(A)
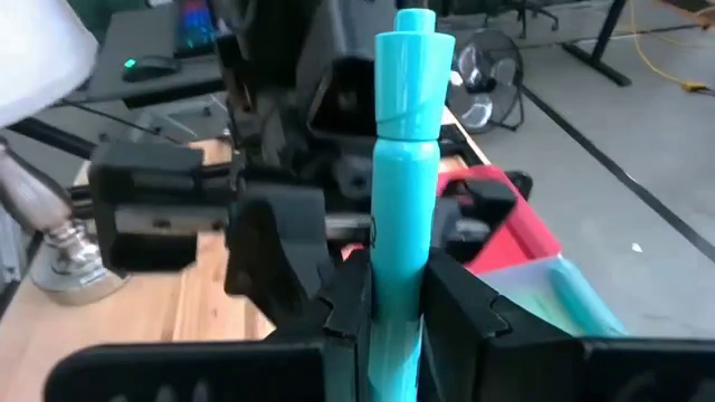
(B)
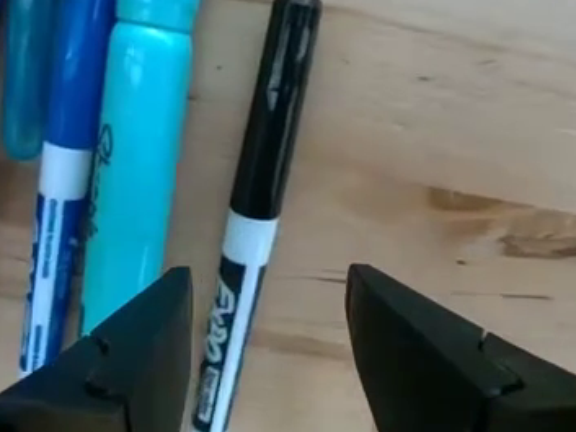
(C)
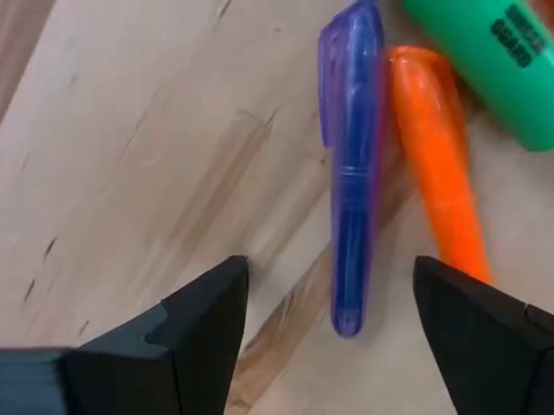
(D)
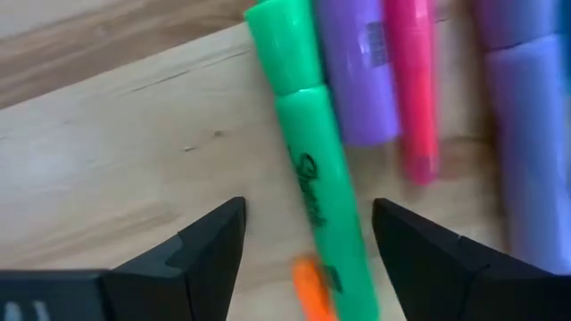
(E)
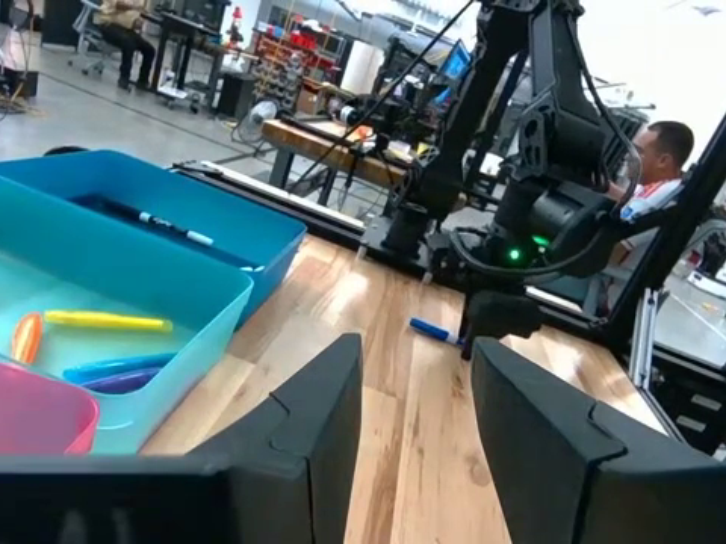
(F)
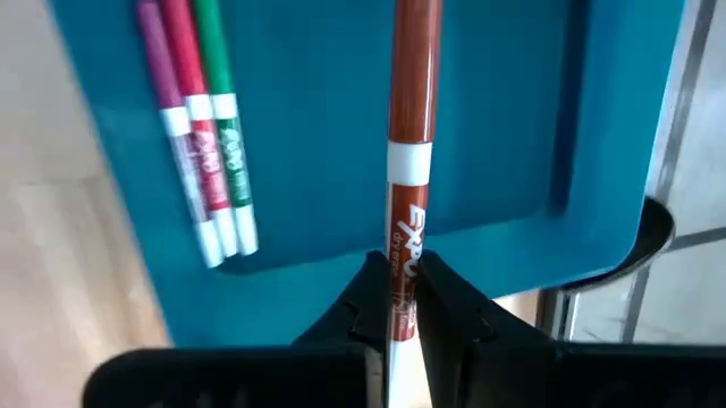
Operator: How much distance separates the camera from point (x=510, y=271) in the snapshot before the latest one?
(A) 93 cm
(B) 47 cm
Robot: B
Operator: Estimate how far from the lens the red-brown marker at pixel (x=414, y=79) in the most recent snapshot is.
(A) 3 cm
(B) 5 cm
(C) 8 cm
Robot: C
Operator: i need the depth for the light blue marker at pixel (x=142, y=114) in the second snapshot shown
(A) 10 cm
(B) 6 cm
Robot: A
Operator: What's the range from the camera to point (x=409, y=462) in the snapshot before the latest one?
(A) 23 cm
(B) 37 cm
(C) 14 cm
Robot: B
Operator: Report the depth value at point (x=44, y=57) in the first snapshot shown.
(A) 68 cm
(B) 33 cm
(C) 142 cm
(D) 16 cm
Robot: B
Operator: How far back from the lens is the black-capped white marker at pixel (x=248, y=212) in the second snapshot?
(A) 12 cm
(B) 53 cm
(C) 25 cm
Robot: A
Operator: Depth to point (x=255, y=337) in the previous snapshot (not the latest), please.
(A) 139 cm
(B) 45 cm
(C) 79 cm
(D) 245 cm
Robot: B
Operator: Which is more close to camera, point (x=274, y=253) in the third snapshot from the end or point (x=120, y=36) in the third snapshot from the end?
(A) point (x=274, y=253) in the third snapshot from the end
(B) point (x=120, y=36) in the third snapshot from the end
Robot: B
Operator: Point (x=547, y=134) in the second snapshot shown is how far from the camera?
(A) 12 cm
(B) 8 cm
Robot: A
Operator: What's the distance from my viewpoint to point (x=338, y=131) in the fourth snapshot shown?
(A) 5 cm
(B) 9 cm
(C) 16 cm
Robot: B
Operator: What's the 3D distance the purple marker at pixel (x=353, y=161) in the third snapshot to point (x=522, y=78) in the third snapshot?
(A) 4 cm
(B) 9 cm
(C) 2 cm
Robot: A
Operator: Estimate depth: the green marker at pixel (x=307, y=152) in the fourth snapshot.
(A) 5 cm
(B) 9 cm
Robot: B
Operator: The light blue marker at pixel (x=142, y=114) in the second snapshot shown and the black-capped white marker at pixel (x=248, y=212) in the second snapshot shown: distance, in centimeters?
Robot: 3 cm
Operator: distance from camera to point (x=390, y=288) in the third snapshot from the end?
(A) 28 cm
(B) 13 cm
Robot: B
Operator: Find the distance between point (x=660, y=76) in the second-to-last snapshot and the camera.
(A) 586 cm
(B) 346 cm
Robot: B
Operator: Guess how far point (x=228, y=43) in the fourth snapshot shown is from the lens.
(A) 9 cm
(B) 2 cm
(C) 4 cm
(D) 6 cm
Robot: A
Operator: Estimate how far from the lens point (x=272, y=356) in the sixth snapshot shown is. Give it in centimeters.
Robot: 4 cm
